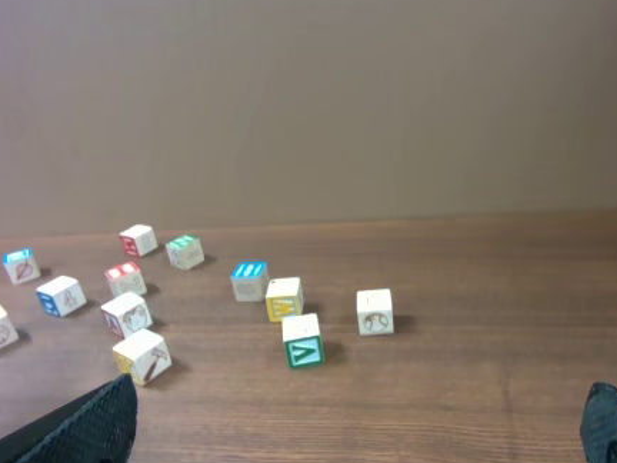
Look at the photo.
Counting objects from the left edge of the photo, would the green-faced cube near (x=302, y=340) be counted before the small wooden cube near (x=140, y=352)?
No

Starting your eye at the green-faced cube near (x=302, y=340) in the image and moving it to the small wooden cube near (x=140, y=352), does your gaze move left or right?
Left

